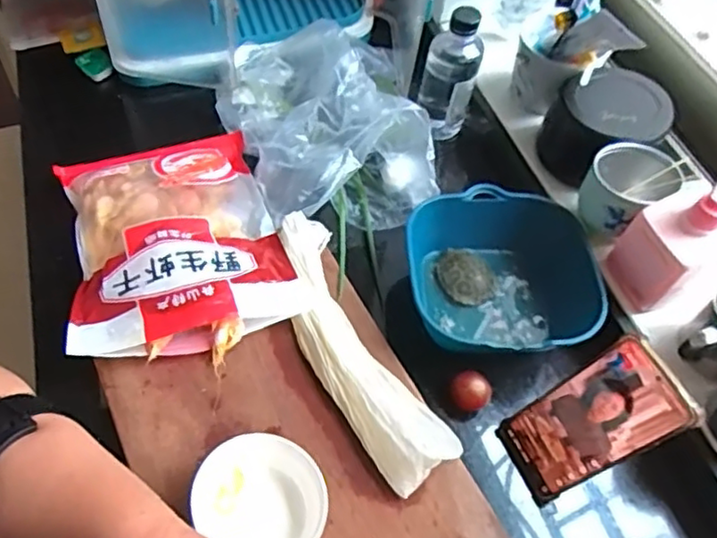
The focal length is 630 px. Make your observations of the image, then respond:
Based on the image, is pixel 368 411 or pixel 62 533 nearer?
pixel 62 533

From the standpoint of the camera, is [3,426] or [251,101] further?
[251,101]

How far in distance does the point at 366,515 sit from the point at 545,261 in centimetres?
33.9

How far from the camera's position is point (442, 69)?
2.550 ft

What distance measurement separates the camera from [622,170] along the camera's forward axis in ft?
2.288

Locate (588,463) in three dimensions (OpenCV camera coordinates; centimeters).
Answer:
(18.5, 16.3, 57.2)

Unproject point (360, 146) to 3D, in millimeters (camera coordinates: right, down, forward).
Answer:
(-2, -139, 739)

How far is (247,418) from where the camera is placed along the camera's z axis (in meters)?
0.593

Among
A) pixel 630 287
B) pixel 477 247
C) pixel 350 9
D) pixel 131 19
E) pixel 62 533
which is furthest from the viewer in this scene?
pixel 350 9

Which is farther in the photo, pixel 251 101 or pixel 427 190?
pixel 251 101

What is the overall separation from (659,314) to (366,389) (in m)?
0.295

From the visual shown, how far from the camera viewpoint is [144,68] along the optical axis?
0.840 meters

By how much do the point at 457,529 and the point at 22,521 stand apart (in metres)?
0.388

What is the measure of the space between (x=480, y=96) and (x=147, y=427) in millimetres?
555

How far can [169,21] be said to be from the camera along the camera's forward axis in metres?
0.842

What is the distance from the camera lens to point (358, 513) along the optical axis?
55.6 cm

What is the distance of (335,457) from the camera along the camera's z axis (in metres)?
0.582

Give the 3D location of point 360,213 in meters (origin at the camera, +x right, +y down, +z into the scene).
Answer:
(-0.002, -0.065, 0.765)

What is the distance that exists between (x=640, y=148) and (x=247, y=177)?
0.402 metres

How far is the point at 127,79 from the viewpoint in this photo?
846mm

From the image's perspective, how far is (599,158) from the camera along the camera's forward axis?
681 mm

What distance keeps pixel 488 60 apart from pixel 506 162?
0.449 feet

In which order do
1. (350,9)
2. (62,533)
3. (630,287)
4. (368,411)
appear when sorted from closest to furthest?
(62,533), (368,411), (630,287), (350,9)
